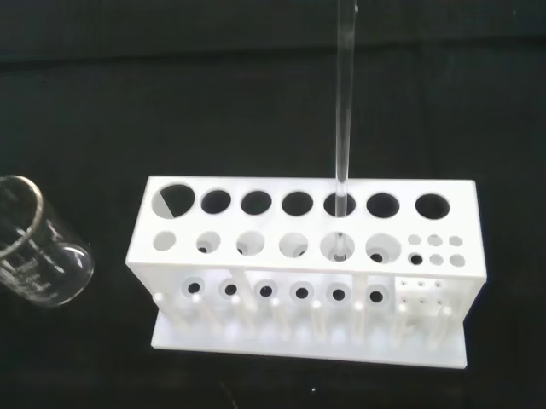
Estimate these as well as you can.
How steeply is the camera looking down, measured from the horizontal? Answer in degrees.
57°
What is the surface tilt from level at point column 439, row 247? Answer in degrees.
1°
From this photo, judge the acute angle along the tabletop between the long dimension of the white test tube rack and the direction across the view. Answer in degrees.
6°
